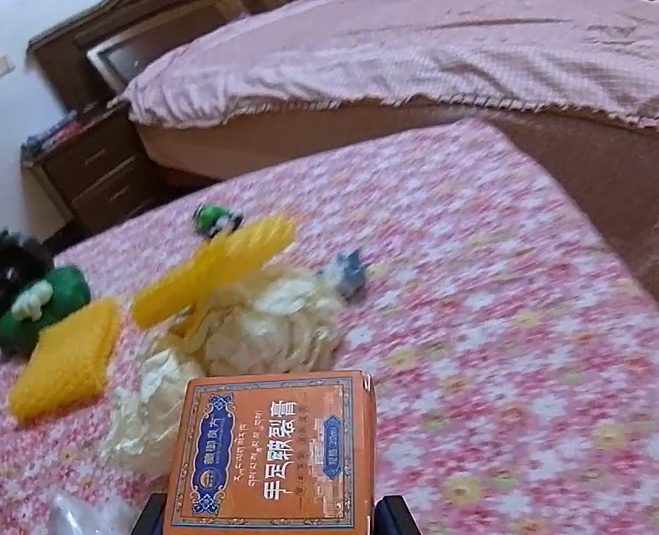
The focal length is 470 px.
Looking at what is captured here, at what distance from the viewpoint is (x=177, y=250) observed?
1.168ft

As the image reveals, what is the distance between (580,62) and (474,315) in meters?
0.691

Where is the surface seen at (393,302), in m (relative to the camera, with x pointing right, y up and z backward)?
(0.032, -0.017, -0.237)

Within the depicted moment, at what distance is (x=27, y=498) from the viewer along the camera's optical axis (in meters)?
0.194

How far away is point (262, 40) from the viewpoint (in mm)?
1719

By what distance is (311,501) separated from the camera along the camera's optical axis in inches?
3.59

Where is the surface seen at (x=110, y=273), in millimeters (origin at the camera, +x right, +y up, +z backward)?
(-184, 1, -371)

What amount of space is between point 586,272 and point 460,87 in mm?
690

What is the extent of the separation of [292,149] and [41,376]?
101.0 cm

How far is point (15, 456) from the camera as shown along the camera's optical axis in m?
0.224

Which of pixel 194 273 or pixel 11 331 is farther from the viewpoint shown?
pixel 11 331

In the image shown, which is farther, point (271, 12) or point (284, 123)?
point (271, 12)

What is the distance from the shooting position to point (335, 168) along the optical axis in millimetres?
391

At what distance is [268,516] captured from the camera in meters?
0.089

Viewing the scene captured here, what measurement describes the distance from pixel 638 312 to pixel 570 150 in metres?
0.582

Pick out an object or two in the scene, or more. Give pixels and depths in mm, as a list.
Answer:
- orange square carton (281, 463): 98 mm

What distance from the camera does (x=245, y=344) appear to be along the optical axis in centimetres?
18.0

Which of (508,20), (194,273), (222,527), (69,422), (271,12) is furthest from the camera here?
(271,12)
